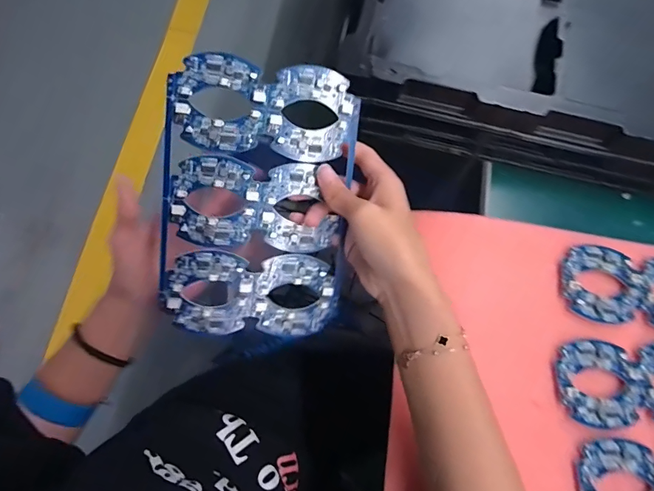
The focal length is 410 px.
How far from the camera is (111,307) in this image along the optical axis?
1.089 feet

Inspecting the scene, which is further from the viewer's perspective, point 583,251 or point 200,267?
point 583,251

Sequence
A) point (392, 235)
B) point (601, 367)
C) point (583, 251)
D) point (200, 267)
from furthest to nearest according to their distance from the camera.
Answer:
point (583, 251)
point (601, 367)
point (200, 267)
point (392, 235)

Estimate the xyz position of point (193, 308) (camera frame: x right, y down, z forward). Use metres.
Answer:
(-0.103, 0.048, 0.311)

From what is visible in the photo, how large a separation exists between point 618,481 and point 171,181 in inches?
15.45

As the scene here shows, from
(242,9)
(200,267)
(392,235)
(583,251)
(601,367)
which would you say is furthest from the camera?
(242,9)

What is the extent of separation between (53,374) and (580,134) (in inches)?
18.92

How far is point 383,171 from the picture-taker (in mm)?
307

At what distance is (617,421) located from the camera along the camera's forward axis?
0.327m

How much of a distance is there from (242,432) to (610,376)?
314 mm

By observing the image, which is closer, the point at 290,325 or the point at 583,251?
the point at 290,325

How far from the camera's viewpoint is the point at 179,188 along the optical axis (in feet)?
0.957

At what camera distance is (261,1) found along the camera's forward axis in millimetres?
1321

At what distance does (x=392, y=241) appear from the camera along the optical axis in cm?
27.1

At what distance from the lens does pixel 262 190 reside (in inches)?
12.10

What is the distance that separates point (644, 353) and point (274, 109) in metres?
0.354

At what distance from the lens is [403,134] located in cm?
40.0

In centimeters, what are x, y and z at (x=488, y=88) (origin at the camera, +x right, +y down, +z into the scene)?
(13.5, -13.3, 35.7)

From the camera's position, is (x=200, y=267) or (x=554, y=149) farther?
(x=554, y=149)

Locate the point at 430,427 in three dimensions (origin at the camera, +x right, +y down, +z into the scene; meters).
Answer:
(0.064, 0.114, 0.262)

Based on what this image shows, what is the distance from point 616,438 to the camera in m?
0.327

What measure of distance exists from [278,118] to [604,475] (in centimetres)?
35.4

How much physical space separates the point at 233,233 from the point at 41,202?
116.9cm
